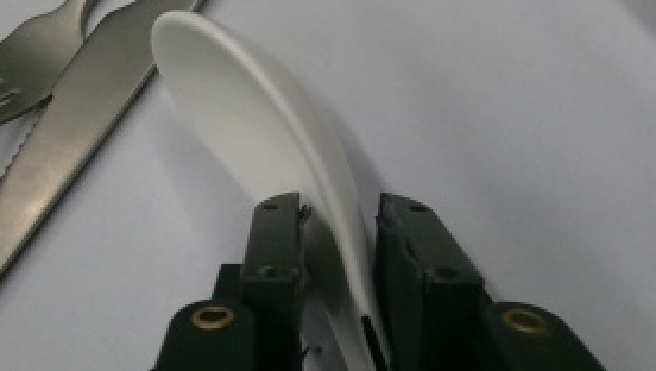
**need distance the spot at pixel (376, 260) to the spot at pixel (429, 46)
a: 0.24 m
b: 0.06 m
c: 0.16 m
d: 0.10 m**
b

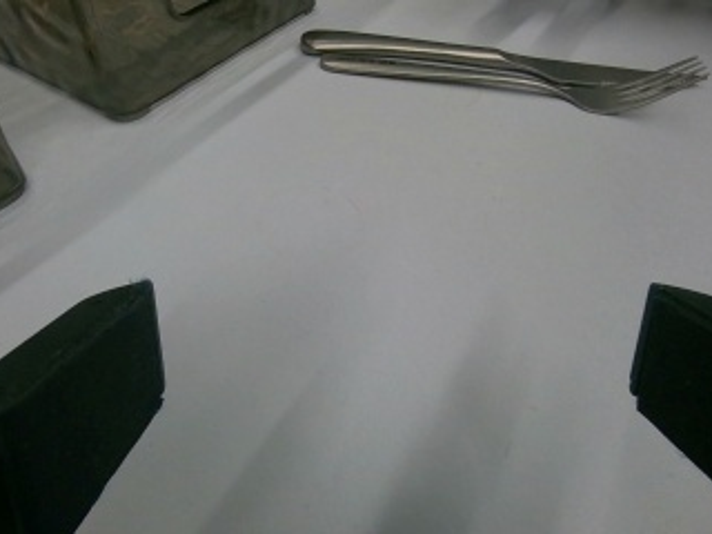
**need distance the spot at pixel (61, 490) to the spot at pixel (492, 134)
a: 0.22 m
b: 0.15 m**
a

